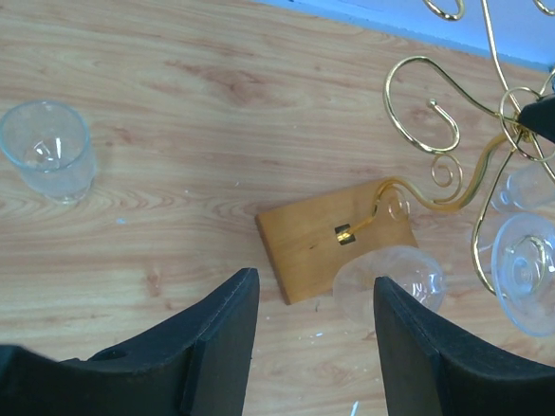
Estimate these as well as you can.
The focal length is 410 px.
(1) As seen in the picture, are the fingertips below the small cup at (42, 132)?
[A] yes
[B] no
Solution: A
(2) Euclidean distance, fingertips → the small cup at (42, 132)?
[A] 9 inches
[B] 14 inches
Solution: B
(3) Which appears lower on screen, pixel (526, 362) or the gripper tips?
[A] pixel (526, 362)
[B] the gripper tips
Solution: A
